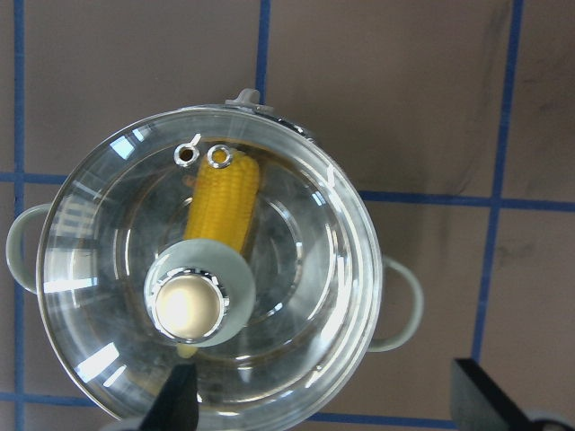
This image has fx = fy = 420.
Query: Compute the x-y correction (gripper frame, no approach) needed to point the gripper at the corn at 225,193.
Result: Left by 2.5in, up by 2.4in.
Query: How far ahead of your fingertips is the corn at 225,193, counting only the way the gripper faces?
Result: 6.7in.
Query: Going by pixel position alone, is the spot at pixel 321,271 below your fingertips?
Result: No.
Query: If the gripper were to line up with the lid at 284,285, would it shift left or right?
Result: Left.
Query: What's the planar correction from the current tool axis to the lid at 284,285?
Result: Left by 0.7in, down by 1.0in.
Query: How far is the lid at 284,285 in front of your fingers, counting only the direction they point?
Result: 8.7in.
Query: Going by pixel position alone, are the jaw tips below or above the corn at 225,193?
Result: Below.
